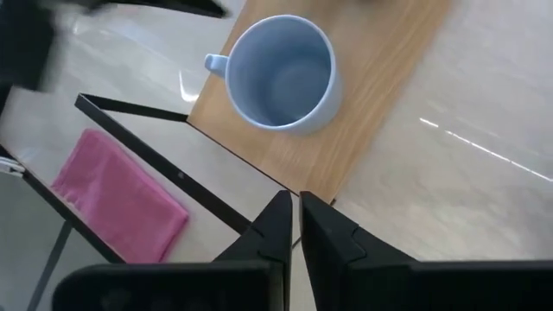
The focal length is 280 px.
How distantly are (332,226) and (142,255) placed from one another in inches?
15.76

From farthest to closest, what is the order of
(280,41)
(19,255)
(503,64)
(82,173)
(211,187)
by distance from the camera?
(19,255), (82,173), (211,187), (503,64), (280,41)

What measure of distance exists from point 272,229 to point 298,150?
0.228 m

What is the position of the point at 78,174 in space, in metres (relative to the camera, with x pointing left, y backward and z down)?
(0.314, -0.442, 0.028)

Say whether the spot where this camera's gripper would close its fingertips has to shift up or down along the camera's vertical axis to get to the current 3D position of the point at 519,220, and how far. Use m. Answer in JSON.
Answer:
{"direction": "down", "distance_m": 0.044}

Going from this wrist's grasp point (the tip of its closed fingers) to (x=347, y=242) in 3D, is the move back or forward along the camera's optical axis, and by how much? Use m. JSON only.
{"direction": "back", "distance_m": 0.043}

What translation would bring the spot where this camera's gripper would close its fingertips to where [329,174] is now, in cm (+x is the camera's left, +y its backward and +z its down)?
(-4.4, -17.3, 0.0)

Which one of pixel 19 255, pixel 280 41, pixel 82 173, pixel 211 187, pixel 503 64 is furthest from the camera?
pixel 19 255

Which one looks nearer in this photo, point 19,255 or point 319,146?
point 319,146

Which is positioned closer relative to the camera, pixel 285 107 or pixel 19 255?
pixel 285 107

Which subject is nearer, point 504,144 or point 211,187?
point 504,144

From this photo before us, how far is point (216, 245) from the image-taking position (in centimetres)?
37.4

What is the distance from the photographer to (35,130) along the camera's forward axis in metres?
0.510

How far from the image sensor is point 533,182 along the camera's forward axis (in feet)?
0.869

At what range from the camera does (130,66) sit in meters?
0.435

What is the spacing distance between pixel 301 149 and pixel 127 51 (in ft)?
1.100

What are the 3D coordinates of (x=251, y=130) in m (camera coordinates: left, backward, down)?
(0.027, -0.318, -0.029)

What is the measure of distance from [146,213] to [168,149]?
0.098m

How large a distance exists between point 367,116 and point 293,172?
0.093m

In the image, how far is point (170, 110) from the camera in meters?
0.409

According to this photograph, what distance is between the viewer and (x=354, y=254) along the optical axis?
0.201ft

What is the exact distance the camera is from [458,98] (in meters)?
0.288

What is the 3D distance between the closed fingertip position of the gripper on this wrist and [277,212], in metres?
0.028

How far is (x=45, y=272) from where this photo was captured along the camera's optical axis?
500 mm

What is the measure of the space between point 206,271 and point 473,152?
32.5 cm

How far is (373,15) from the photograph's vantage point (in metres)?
0.273

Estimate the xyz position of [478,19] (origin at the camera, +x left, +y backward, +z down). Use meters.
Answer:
(-0.207, -0.284, -0.140)
